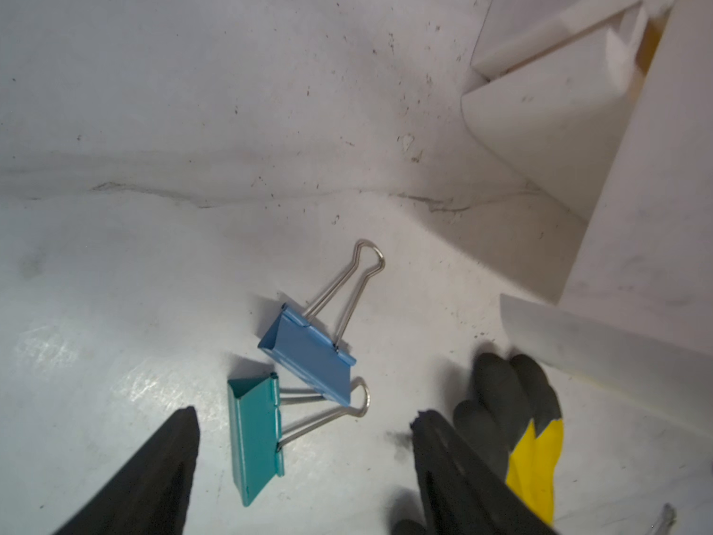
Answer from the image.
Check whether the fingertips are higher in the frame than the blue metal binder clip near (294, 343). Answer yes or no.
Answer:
No.
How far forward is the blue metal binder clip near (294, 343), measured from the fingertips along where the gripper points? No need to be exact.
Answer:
Approximately 2 in.
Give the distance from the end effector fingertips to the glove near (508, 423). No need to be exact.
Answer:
Approximately 7 in.
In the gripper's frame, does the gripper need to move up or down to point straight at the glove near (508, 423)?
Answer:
Down.
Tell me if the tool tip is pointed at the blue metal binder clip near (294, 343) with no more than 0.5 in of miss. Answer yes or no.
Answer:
No.
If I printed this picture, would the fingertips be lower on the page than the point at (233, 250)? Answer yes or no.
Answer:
Yes.
